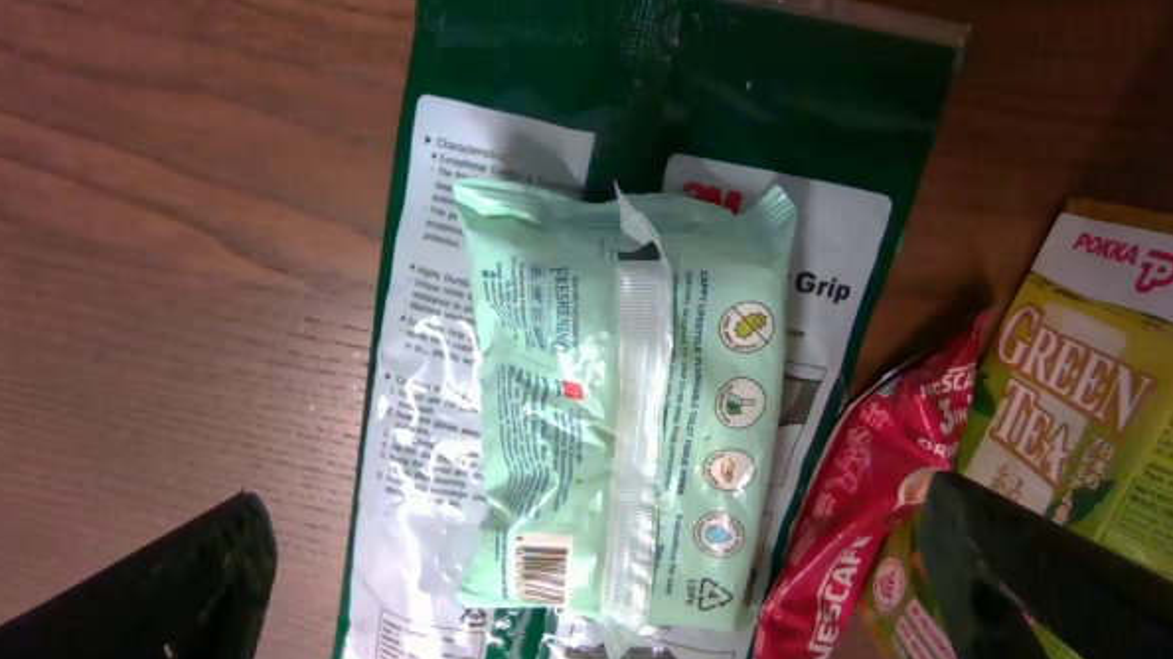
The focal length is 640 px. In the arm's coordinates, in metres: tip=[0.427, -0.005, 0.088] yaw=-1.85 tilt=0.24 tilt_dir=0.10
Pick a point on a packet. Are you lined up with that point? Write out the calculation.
Packet: pixel (897, 433)
Going straight down, the gripper lands at: (606, 401)
Error right in the image ≈ 0.077 m
Error up in the image ≈ -0.014 m
Image right, in the arm's axes = (cos(yaw), sin(yaw)) = (cos(-1.85), sin(-1.85)) = (-0.276, -0.961)
Image up, in the arm's axes = (-sin(yaw), cos(yaw)) = (0.961, -0.276)
Move = error right × image right + error up × image up = 0.077 × (-0.276, -0.961) + (-0.014) × (0.961, -0.276) = (-0.035, -0.070) m
Goal = tip + move = (0.427, -0.005) + (-0.035, -0.070) = (0.392, -0.075) m
Distance to move = √((-0.035)² + (-0.070)²) = 0.078 m
Lined up (within 0.02 m)? 0.078 ≥ 0.02, so no
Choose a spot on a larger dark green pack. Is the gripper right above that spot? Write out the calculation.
Larger dark green pack: pixel (692, 81)
Going straight down, the gripper lands at: (606, 401)
Error right in the image ≈ 0.018 m
Error up in the image ≈ 0.077 m
Image right, in the arm's axes = (cos(yaw), sin(yaw)) = (cos(-1.85), sin(-1.85)) = (-0.276, -0.961)
Image up, in the arm's axes = (-sin(yaw), cos(yaw)) = (0.961, -0.276)
Move = error right × image right + error up × image up = 0.018 × (-0.276, -0.961) + 0.077 × (0.961, -0.276) = (0.069, -0.039) m
Goal = tip + move = (0.427, -0.005) + (0.069, -0.039) = (0.496, -0.044) m
Distance to move = √(0.069² + (-0.039)²) = 0.079 m
Lined up (within 0.02 m)? 0.079 ≥ 0.02, so no
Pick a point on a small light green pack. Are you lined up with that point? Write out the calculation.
Small light green pack: pixel (630, 287)
Going straight down, the gripper lands at: (606, 401)
Error right in the image ≈ 0.005 m
Error up in the image ≈ 0.029 m
Image right, in the arm's axes = (cos(yaw), sin(yaw)) = (cos(-1.85), sin(-1.85)) = (-0.276, -0.961)
Image up, in the arm's axes = (-sin(yaw), cos(yaw)) = (0.961, -0.276)
Move = error right × image right + error up × image up = 0.005 × (-0.276, -0.961) + 0.029 × (0.961, -0.276) = (0.026, -0.013) m
Goal = tip + move = (0.427, -0.005) + (0.026, -0.013) = (0.453, -0.018) m
Distance to move = √(0.026² + (-0.013)²) = 0.029 m
Lined up (within 0.02 m)? 0.029 ≥ 0.02, so no
